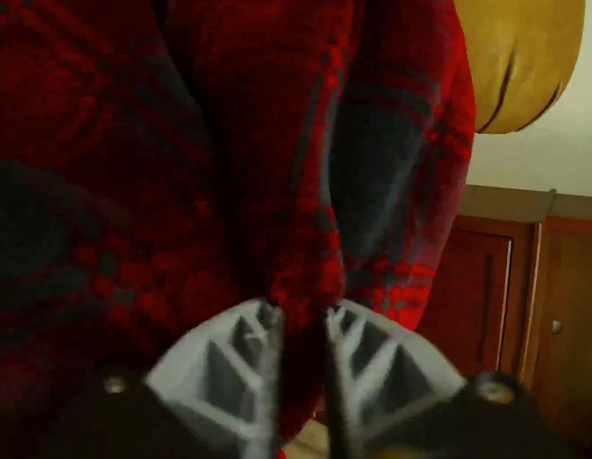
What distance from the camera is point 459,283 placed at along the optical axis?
1160mm

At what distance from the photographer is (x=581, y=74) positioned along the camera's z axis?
1179 millimetres

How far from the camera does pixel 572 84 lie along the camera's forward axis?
120.4 centimetres

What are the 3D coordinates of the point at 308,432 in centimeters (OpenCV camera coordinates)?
(0.9, 14.7, 31.8)

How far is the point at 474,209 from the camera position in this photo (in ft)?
3.824

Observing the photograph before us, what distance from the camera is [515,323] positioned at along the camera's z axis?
109.6 centimetres

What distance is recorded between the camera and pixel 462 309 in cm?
117.4

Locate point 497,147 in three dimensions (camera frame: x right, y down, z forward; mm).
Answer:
(668, -264, 1392)

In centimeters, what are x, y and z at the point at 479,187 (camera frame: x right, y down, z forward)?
(61.5, -13.4, 142.7)

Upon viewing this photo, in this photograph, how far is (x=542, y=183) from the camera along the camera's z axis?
4.384 ft

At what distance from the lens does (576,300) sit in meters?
1.330

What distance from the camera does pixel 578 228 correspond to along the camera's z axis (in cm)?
102.9

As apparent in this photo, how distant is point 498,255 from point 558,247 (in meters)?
0.415
